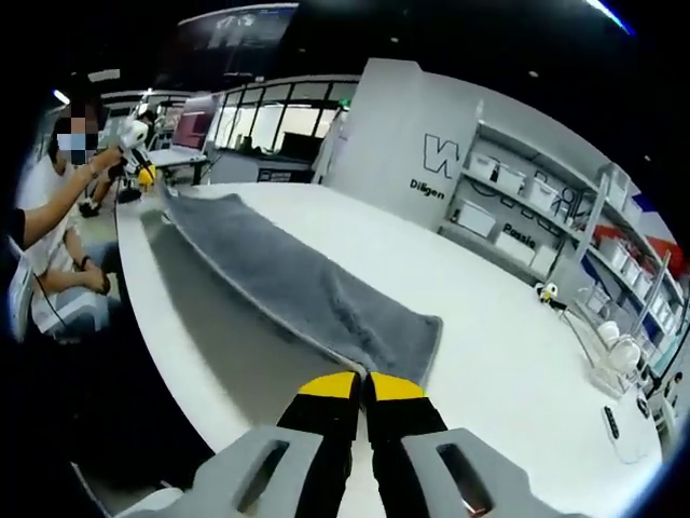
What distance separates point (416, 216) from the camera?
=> 2.79 metres
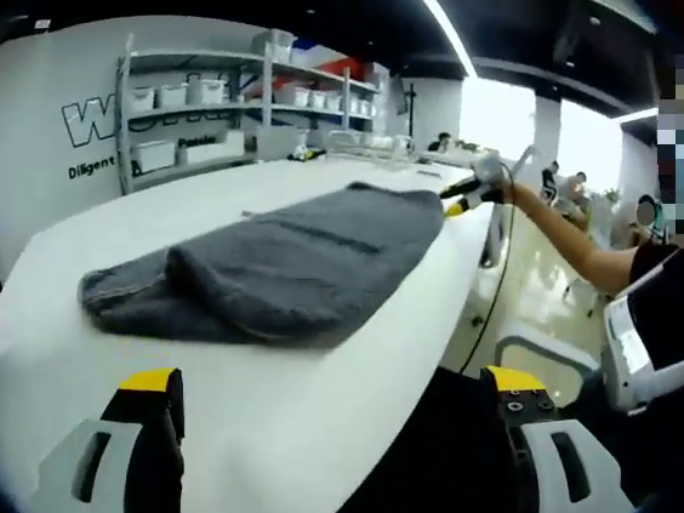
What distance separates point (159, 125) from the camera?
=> 1.92 metres
